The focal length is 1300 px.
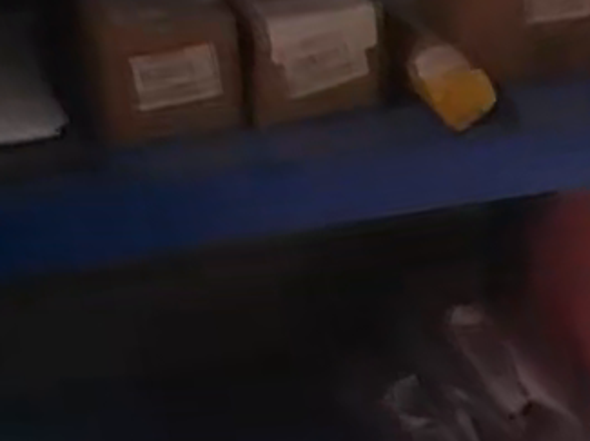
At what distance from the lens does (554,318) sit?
120.3cm

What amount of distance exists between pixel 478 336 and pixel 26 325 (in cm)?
46.8

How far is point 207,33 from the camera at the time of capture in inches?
33.21

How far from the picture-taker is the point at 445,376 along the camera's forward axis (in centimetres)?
125.0

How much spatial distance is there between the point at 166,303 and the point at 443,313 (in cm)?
28.0

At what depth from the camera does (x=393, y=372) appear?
4.181ft

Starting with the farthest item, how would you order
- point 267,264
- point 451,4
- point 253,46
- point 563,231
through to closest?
point 267,264 → point 563,231 → point 451,4 → point 253,46

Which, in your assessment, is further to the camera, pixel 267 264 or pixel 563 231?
pixel 267 264

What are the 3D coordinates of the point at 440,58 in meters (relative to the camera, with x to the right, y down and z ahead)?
(0.099, -0.111, 0.889)

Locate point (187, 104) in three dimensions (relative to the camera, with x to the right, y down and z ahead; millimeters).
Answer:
(-73, -79, 878)

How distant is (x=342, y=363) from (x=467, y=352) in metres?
0.126

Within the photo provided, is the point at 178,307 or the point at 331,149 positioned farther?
the point at 178,307

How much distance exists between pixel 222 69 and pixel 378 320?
47.3 centimetres

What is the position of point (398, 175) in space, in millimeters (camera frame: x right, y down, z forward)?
(72, -32, 905)

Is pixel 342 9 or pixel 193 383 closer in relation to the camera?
pixel 342 9

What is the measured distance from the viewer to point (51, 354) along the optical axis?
1355 mm

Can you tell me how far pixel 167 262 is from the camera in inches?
50.74

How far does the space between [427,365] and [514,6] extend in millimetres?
437

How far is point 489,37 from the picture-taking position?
3.139 feet

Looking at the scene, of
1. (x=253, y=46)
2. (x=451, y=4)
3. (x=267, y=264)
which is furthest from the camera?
(x=267, y=264)

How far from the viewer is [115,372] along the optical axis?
4.403ft

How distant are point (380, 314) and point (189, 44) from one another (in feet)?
1.632

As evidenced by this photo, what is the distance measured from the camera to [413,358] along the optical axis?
126.5cm
